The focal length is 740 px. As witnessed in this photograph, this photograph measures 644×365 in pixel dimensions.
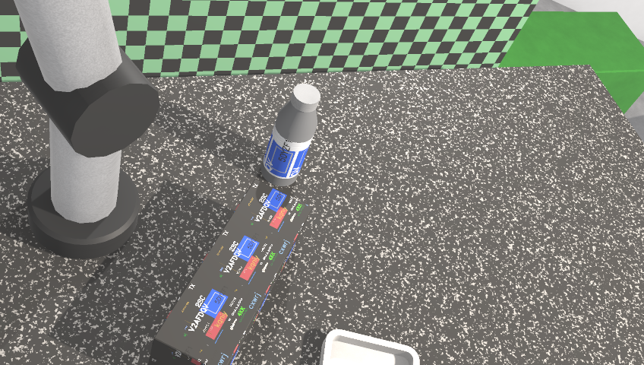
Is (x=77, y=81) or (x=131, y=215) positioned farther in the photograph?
(x=131, y=215)

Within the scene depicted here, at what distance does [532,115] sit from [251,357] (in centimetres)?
58.4

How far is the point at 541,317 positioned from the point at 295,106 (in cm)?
37.8

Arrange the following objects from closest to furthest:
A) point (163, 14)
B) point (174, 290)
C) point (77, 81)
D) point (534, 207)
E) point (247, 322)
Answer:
point (77, 81), point (247, 322), point (174, 290), point (534, 207), point (163, 14)

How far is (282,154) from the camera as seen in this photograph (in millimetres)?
833

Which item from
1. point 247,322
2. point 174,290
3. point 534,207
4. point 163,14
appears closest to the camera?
point 247,322

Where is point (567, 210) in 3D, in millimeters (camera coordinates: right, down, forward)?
(328, 37, 982)

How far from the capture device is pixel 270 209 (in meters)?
0.766

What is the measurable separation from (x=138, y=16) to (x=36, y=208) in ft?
1.436

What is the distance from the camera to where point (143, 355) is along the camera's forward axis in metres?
0.705

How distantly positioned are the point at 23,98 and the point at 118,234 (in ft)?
0.767

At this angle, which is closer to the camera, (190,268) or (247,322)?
(247,322)

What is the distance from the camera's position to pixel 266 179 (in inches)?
34.42

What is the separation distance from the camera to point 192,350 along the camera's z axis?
0.649 m

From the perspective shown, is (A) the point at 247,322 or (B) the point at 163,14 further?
(B) the point at 163,14

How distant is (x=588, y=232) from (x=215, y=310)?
537 millimetres

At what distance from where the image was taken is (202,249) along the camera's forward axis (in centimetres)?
79.5

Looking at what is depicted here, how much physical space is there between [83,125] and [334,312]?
1.119 ft

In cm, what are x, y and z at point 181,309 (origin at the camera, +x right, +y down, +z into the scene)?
(-12.8, 11.5, 67.0)

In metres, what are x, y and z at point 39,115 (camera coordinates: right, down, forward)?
(-0.324, -0.076, 0.845)

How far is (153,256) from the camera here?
2.537 ft

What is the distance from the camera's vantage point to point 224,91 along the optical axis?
94.6 centimetres

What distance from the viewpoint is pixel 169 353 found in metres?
0.655
